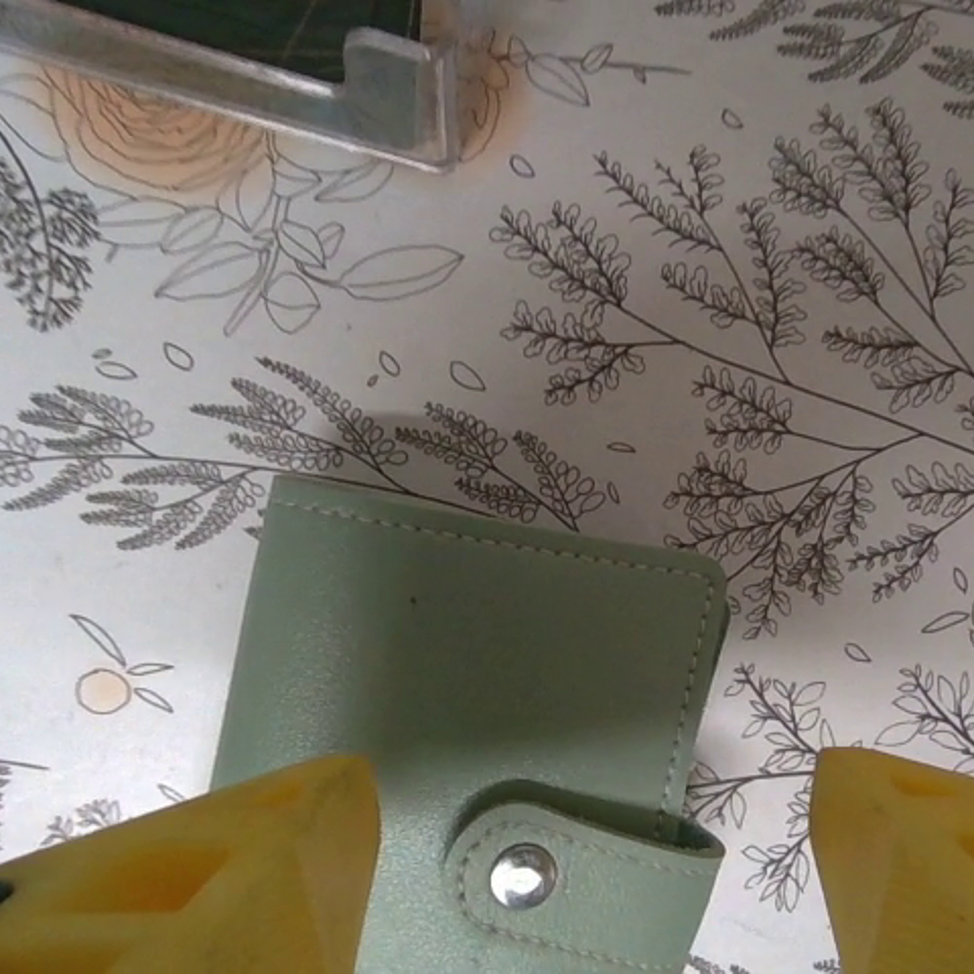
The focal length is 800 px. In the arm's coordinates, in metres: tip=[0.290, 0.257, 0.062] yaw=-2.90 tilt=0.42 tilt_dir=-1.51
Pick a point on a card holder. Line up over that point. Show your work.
Card holder: pixel (469, 660)
Spot straight below the gripper: (581, 727)
Offset right in the image ≈ -0.016 m
Offset up in the image ≈ 0.011 m
Image right, in the arm's axes = (cos(yaw), sin(yaw)) = (cos(-2.90), sin(-2.90)) = (-0.971, -0.239)
Image up, in the arm's axes = (-sin(yaw), cos(yaw)) = (0.239, -0.971)
Move = offset right * image right + offset up * image up = -0.016 * (-0.971, -0.239) + 0.011 * (0.239, -0.971) = (0.018, -0.007) m
Goal = tip + move = (0.290, 0.257) + (0.018, -0.007) = (0.308, 0.250) m
Length of the move = sqrt(0.018^2 + (-0.007)^2) = 0.019 m
Lined up to begin with (within 0.02 m)? 0.019 < 0.02, so yes
